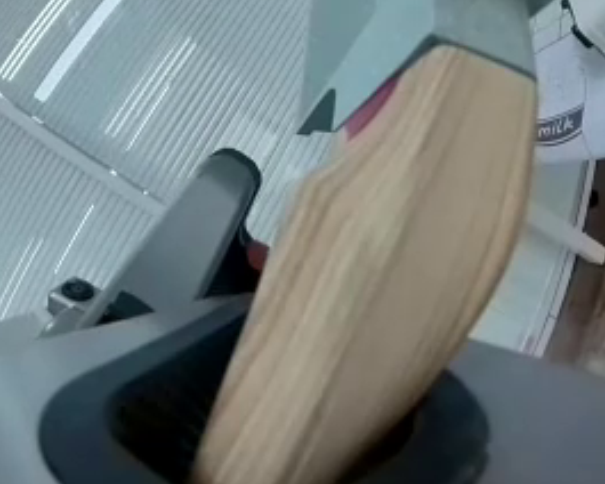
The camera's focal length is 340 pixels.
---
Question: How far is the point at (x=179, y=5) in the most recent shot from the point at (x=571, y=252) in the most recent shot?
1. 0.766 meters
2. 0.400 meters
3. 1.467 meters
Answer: 3.

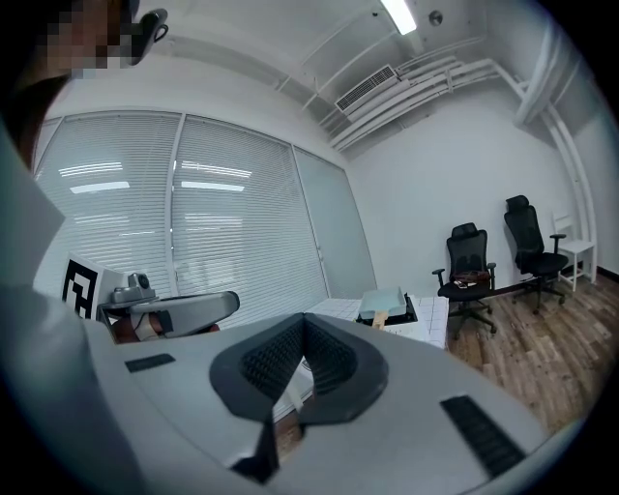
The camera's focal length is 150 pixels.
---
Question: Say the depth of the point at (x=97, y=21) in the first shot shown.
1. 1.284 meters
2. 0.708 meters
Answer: 2.

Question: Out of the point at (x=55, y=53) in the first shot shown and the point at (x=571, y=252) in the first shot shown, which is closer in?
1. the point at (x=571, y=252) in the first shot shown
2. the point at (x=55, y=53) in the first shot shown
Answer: 2.

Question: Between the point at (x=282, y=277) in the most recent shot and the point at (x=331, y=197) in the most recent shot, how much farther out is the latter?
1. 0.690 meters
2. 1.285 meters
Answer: 1.

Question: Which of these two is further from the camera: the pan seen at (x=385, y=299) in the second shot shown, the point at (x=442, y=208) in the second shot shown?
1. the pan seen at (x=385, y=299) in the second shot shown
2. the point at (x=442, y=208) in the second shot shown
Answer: 2.

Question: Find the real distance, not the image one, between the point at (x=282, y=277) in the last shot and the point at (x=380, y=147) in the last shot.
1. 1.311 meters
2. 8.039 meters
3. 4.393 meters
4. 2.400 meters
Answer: 4.

